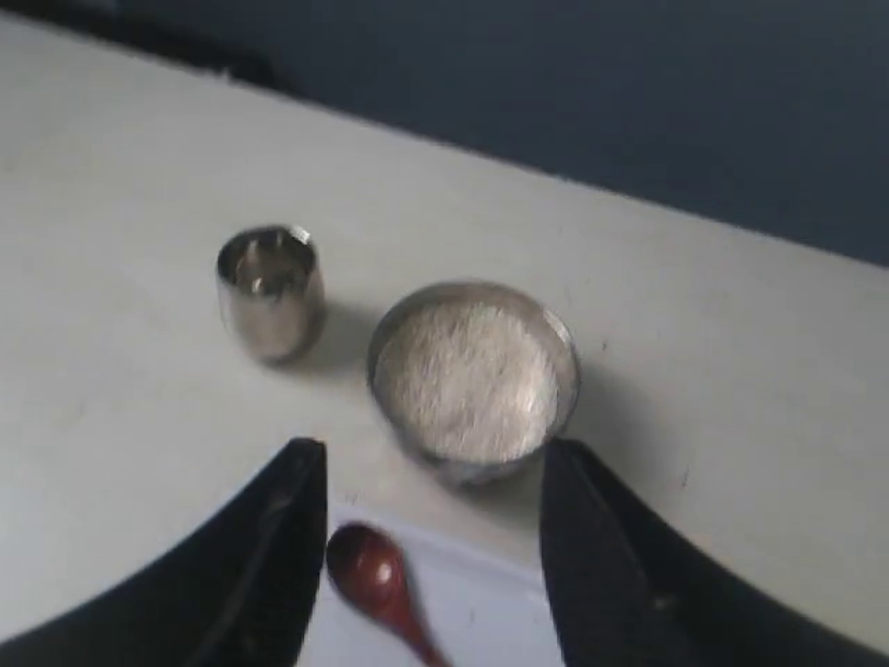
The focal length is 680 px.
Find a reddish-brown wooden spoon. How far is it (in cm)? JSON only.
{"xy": [371, 573], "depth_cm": 41.1}
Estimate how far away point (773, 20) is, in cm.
62.9
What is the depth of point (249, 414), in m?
0.488
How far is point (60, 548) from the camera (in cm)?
41.8
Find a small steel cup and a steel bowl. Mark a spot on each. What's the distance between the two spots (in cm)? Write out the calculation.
Small steel cup: pixel (270, 289), depth ≈ 48.8 cm
Steel bowl: pixel (472, 380), depth ≈ 46.9 cm
Offset in the image plane ≈ 15.7 cm
Depth offset = 48.8 − 46.9 = 1.9 cm
Straight-line distance = √(offset in the image plane² + depth offset²) = √(15.7² + 1.9²) = 15.8 cm
